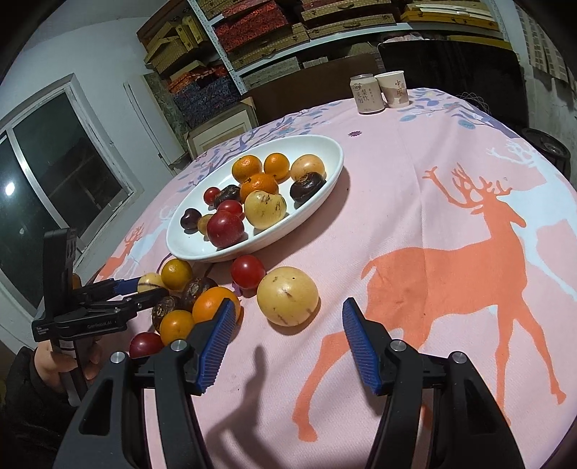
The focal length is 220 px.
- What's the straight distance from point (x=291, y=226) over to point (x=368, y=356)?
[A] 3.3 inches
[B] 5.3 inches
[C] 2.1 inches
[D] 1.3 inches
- B
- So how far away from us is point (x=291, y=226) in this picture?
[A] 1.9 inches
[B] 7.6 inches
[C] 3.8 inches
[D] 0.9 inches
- B
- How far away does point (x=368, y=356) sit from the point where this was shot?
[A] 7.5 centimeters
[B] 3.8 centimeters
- A
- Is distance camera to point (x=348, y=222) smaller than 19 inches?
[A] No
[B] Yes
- B
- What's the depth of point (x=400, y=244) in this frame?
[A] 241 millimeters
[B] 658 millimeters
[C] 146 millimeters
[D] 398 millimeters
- C
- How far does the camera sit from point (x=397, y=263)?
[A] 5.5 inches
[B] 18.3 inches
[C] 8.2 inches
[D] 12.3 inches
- A
